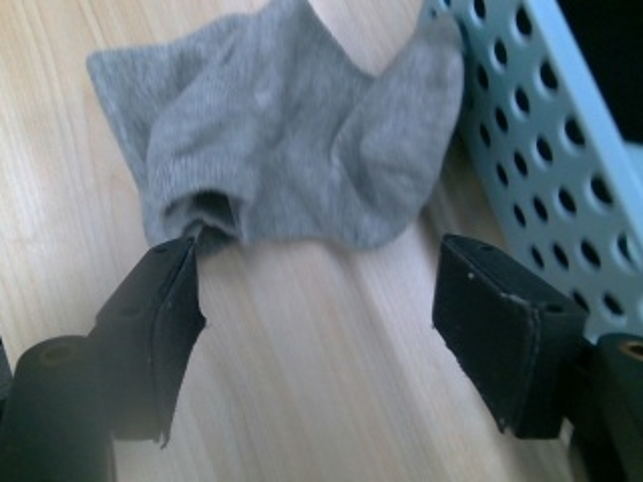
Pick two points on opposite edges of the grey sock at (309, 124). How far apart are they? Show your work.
Real span ≈ 12.0 cm
Edges: (109, 119), (453, 128)
Span in the image = √((453 − 109)² + (128 − 119)²) = 344 px
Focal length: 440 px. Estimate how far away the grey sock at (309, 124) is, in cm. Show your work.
Distance from the camera = focal length × real span ÷ span in the image = 440 × 12.0 ÷ 344 = 15.3 cm
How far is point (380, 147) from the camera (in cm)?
15.2
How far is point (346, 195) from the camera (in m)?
0.164
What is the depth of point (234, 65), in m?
0.159
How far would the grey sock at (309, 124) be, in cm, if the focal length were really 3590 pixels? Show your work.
Distance from the camera = focal length × real span ÷ span in the image = 3590 × 12.0 ÷ 344 = 125.2 cm
